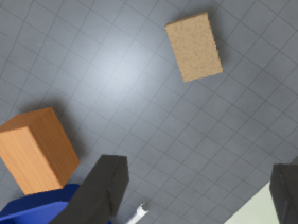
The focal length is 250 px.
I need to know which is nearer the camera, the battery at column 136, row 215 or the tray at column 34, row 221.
The battery
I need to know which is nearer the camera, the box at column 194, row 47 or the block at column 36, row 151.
The box
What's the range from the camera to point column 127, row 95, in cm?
About 33.1 centimeters
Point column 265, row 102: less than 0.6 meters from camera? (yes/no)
Yes
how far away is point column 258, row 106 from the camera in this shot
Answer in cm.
About 29.9 centimeters
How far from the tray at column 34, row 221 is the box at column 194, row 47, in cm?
About 40.3 centimeters
